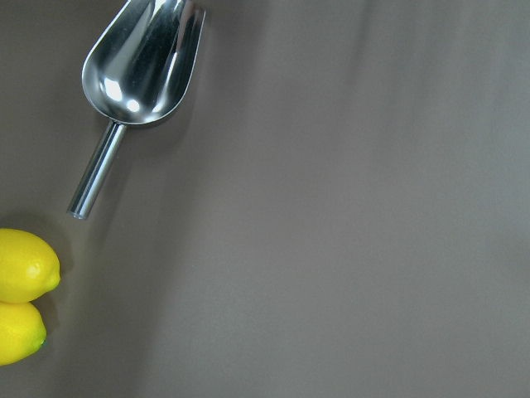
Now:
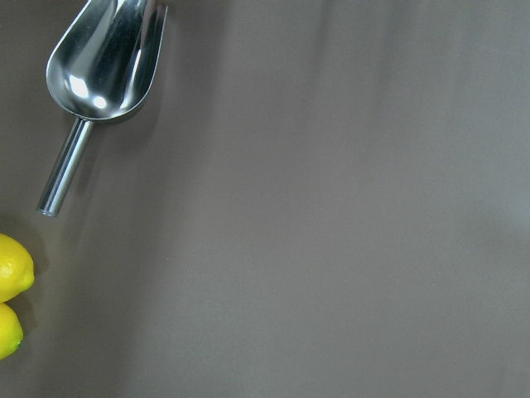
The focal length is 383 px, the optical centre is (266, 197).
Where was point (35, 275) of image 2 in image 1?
[60, 276]
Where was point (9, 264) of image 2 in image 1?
[37, 265]
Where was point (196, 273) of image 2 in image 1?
[221, 281]
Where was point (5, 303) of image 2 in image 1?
[30, 302]
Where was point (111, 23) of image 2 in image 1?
[148, 26]
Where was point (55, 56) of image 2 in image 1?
[92, 57]
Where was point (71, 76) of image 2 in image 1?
[106, 78]
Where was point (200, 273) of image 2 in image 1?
[225, 281]
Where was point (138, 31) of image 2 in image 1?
[175, 35]
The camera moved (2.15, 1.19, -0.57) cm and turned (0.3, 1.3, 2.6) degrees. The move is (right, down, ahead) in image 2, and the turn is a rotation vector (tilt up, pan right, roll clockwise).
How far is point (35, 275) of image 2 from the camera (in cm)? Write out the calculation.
In image 1: (60, 276)
Lens distortion: small
Without the rotation = (60, 276) rotated by (-0.3, -1.3, -2.6) degrees = (52, 289)
Parallax in x = 52 - 35 = 17 px
Pixels from centre = 52 - 266 = -214 px
Depth = (focal length · move right - pixels from centre · move ahead) / parallax = (383 · 2.15 - (-214) · (-0.57)) / 17 = (823.45 - 121.98) / 17 = 701.47 / 17 = 41.3 cm
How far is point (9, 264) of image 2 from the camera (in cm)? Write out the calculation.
In image 1: (37, 265)
Lens distortion: small
Without the rotation = (37, 265) rotated by (-0.3, -1.3, -2.6) degrees = (28, 279)
Parallax in x = 28 - 9 = 19 px
Pixels from centre = 28 - 266 = -238 px
Depth = (focal length · move right - pixels from centre · move ahead) / parallax = (383 · 2.15 - (-238) · (-0.57)) / 19 = (823.45 - 135.66) / 19 = 687.79 / 19 = 36.2 cm
